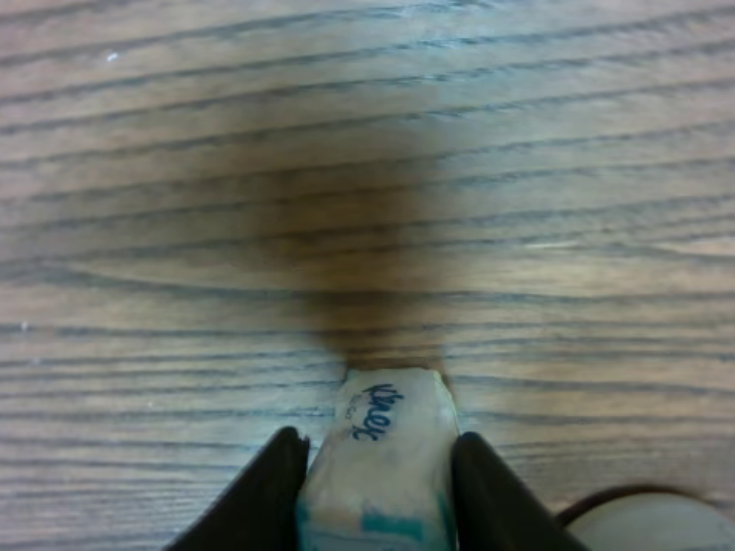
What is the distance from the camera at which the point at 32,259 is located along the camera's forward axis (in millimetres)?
115

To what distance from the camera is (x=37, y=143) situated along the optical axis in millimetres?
109

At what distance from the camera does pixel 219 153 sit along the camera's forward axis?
110 millimetres

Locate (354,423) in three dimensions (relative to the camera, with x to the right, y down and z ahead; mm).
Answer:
(-2, 28, 94)

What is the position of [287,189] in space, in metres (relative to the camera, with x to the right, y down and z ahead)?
(-0.018, -0.019, 0.111)

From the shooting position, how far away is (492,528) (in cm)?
6.4

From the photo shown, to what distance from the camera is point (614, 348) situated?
121mm

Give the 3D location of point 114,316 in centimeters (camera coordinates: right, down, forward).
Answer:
(-5.9, 0.9, 11.8)

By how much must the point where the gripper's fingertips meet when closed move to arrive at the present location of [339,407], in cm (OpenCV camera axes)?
(-1.1, -0.5, 1.5)

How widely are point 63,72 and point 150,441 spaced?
0.087m

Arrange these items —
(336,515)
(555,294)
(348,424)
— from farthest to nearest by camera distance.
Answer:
1. (555,294)
2. (348,424)
3. (336,515)

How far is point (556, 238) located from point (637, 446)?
2.43 inches

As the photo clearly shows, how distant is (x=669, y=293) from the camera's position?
117 mm

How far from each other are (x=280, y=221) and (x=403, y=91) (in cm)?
3.9

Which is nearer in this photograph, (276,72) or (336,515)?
(336,515)

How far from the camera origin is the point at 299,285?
117 mm

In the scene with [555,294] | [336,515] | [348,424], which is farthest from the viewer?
[555,294]

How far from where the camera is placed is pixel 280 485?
71 mm

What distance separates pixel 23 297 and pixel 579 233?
13.0 cm

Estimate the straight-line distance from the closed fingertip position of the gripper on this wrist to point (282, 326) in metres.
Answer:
0.041

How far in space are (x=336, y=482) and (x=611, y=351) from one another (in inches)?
3.14

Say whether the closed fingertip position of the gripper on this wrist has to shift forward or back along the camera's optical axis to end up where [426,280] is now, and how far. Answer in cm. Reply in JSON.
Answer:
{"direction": "forward", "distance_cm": 2.2}

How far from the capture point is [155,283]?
0.383 ft

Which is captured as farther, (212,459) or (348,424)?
(212,459)

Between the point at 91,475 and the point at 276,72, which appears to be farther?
the point at 91,475

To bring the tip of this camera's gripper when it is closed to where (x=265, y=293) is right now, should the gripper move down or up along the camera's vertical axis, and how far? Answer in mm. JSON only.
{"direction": "up", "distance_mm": 30}

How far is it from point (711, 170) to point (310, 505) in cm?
11.2
